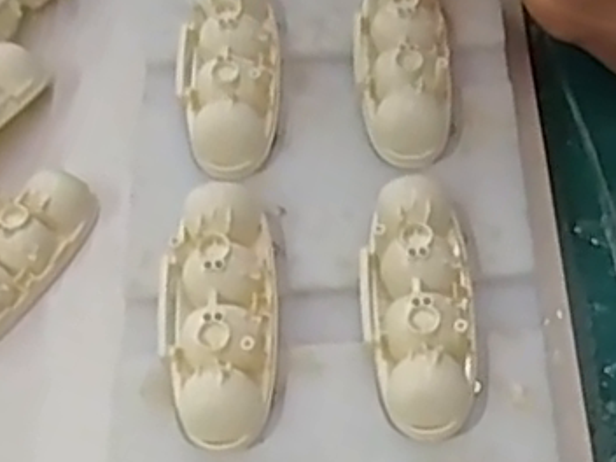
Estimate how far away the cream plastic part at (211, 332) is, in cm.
23.2
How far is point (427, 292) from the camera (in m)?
0.226
